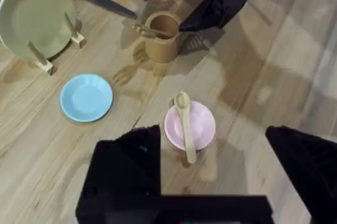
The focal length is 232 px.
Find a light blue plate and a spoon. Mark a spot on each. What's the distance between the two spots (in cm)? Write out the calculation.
Light blue plate: pixel (87, 98), depth ~ 36.2 cm
Spoon: pixel (184, 125), depth ~ 35.2 cm
Difference across the image ~ 15.6 cm
Depth difference = 36.2 - 35.2 = 1.0 cm
Total distance = sqrt(difference across the image**2 + depth difference**2) = sqrt(15.6**2 + 1.0**2) = 15.6 cm
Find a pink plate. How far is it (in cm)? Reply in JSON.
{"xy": [199, 125], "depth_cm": 35.9}
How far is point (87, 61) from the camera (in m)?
0.38
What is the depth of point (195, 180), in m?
0.34
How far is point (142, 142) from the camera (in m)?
0.14
